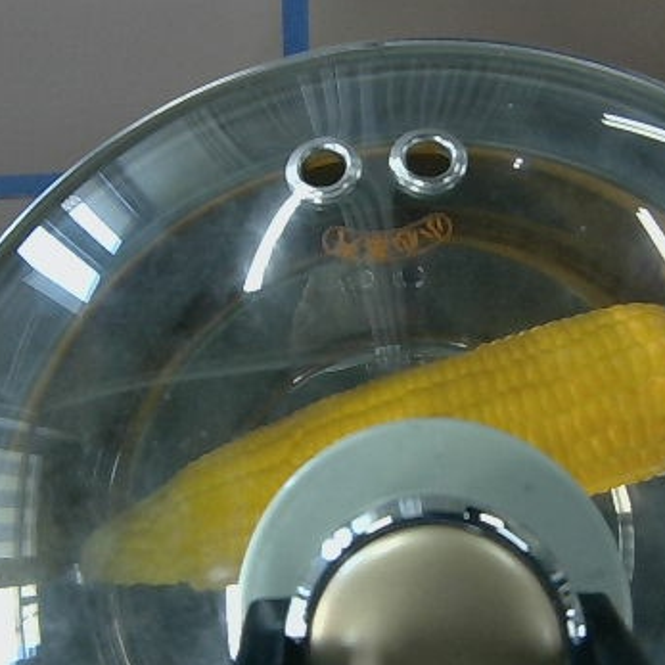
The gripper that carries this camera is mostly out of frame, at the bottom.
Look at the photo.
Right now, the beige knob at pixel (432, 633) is 1.0 in from the gripper tips.
